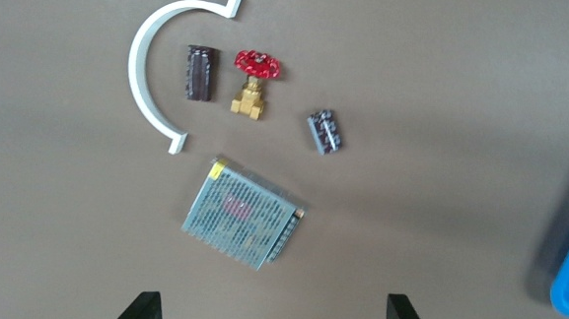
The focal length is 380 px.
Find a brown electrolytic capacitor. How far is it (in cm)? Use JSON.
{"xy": [201, 56], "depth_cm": 43.1}
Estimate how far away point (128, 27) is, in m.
0.451
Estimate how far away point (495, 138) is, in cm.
45.1
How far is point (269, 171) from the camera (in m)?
0.485
